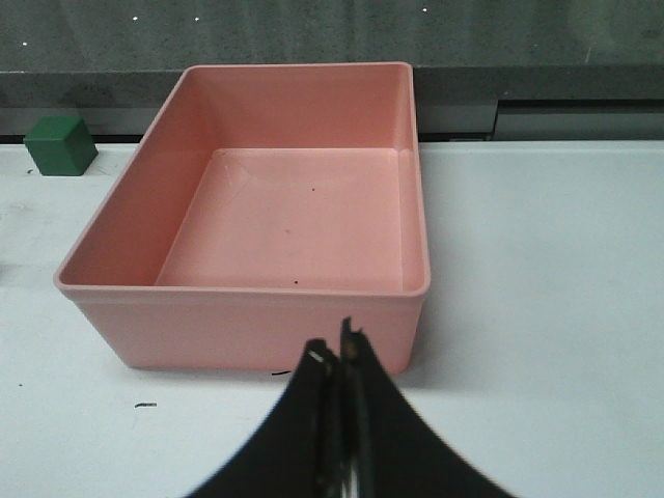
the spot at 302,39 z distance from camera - 59.1cm
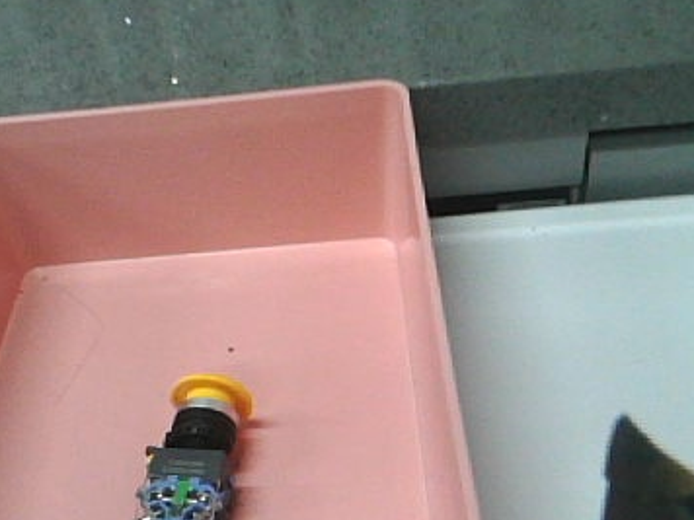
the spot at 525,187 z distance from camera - 56.1cm
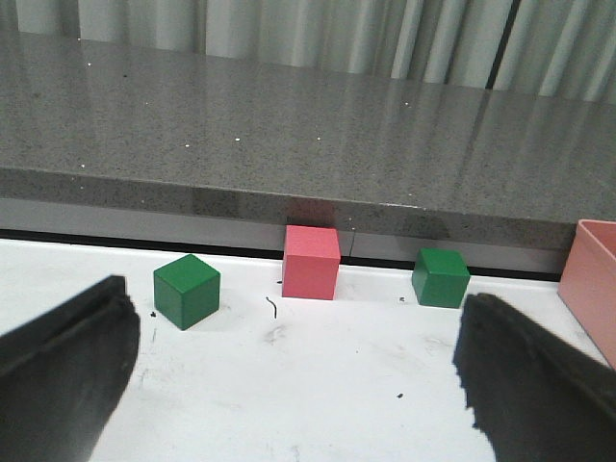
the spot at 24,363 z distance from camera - 6.9cm
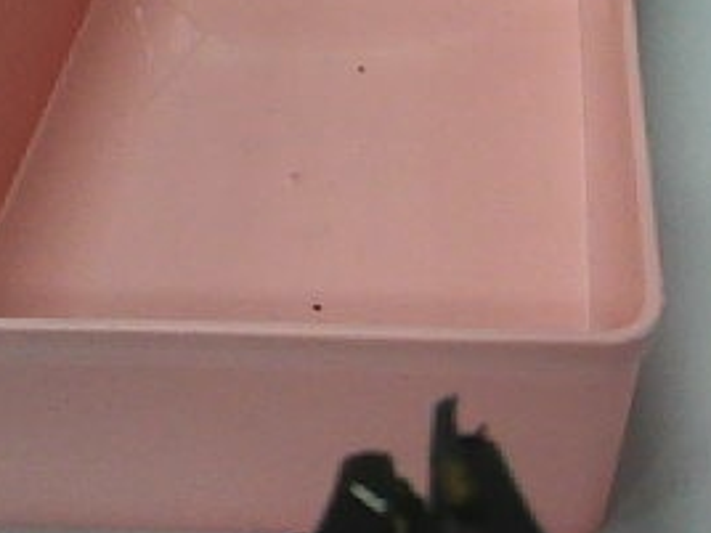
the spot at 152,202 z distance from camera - 48.6cm
